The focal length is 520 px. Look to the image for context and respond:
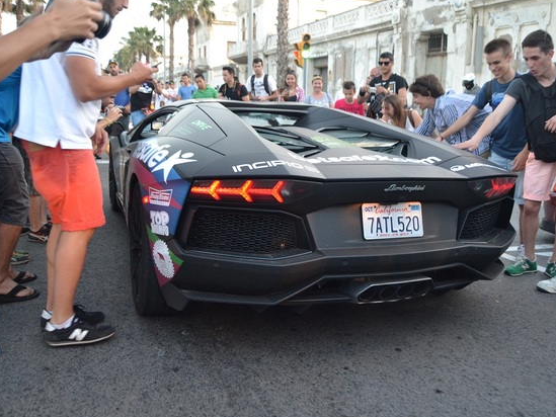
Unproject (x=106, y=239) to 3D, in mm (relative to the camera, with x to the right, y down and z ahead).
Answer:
(-1624, 293, 4999)

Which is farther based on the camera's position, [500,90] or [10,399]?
[500,90]

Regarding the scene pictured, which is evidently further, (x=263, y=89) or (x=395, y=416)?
(x=263, y=89)

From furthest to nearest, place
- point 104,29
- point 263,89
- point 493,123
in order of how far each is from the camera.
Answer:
point 263,89 → point 493,123 → point 104,29

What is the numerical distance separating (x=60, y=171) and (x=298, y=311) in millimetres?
1391

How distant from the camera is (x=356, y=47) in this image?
27.5 metres

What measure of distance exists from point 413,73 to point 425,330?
21.8 metres

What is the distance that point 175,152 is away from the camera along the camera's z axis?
8.99ft

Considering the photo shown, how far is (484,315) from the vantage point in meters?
3.21

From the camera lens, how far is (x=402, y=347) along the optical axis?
2.74 metres

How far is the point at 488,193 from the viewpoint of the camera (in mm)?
2829

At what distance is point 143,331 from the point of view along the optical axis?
2.90 m

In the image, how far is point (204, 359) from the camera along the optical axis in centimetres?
257

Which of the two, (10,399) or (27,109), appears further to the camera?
(27,109)

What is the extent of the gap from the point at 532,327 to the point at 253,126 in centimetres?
207

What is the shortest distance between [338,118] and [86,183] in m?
1.78

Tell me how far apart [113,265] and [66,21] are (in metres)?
2.98

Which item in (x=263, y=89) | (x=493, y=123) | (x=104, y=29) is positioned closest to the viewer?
(x=104, y=29)

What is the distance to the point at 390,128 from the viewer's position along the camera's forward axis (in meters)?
3.39

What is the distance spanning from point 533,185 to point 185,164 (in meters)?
2.87

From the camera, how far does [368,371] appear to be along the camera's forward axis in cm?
248

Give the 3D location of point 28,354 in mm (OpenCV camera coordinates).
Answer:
(-1244, 731, 2640)

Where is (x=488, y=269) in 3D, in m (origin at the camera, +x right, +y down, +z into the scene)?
(1.19, 0.35, 2.95)
